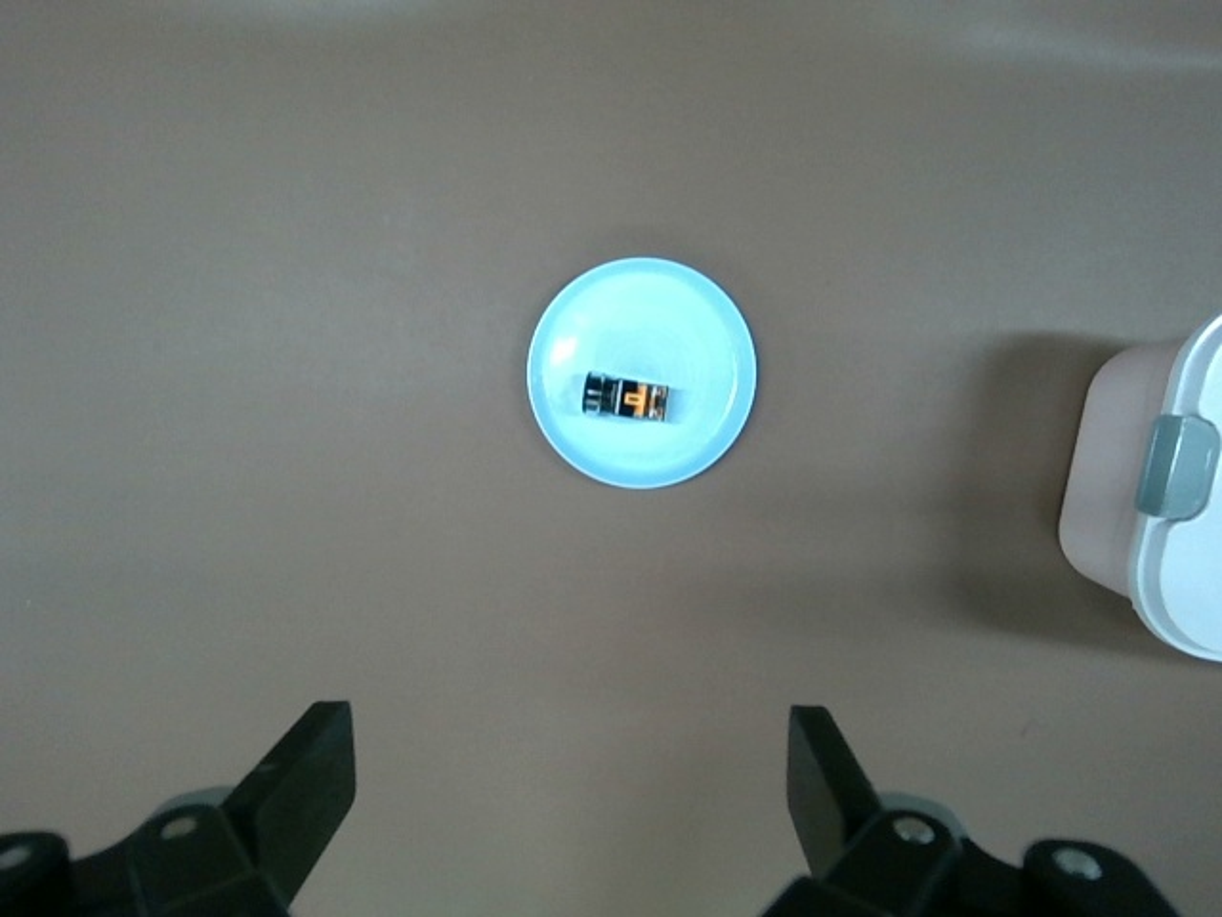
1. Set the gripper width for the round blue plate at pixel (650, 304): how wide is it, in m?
That'd be about 0.189m.
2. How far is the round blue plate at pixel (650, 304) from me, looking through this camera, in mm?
Its depth is about 609mm.
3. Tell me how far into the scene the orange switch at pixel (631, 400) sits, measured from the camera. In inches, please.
Looks like 23.0in.
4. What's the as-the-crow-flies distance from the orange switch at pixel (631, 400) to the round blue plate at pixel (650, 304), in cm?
It's about 8.6cm.
